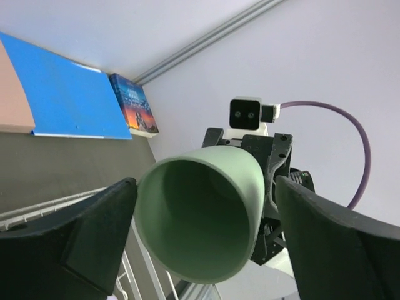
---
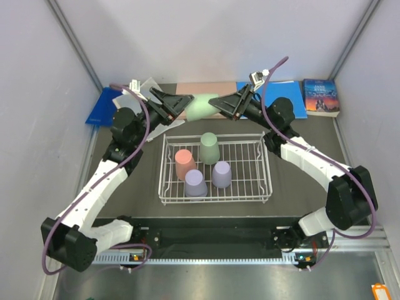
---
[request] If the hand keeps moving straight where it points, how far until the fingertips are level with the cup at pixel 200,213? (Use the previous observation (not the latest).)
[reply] 0.010 metres
